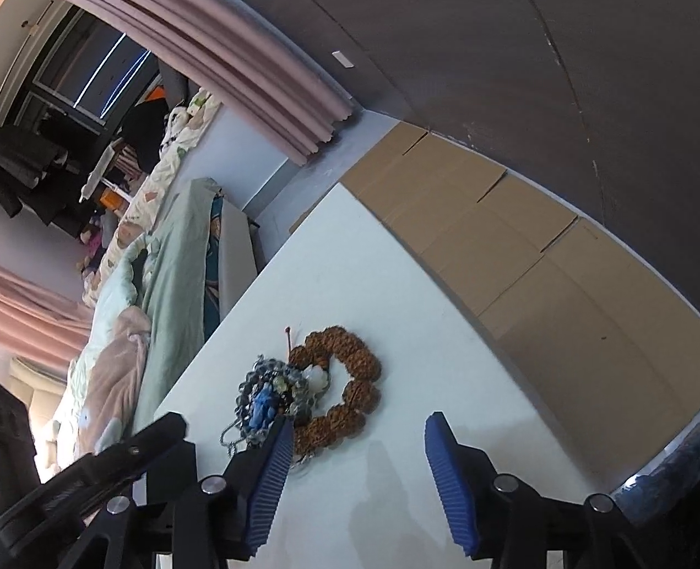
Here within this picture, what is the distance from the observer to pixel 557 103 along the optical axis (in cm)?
41.7

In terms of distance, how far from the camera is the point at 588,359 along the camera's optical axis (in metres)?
0.469

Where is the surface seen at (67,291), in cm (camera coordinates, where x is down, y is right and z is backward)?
(-4.0, -196.0, -175.3)

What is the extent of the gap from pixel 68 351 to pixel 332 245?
2498 mm

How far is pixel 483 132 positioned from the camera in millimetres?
774

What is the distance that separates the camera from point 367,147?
1.405 metres

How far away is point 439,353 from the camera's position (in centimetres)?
17.6

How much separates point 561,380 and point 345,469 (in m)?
0.483

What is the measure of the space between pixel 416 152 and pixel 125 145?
1.779 meters

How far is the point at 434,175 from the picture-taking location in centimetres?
99.7

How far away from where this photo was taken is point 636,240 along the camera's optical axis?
1.511ft

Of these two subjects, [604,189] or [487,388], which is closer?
[487,388]

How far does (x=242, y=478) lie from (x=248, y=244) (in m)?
1.440

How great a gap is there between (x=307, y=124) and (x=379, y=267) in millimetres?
1522

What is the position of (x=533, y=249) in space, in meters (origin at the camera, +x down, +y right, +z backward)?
(-0.086, 0.390, -0.651)

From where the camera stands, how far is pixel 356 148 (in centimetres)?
147.6

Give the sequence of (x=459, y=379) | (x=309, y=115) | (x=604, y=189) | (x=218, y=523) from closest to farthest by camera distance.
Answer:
(x=218, y=523), (x=459, y=379), (x=604, y=189), (x=309, y=115)

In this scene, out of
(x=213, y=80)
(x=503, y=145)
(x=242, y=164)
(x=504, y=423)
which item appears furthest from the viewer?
(x=242, y=164)

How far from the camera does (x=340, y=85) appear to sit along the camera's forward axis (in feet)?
5.173

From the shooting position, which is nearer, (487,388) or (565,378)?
(487,388)

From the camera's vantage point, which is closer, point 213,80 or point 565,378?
point 565,378

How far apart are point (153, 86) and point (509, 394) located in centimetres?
284.4

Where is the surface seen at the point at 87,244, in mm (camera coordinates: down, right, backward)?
(-421, -2167, -2193)
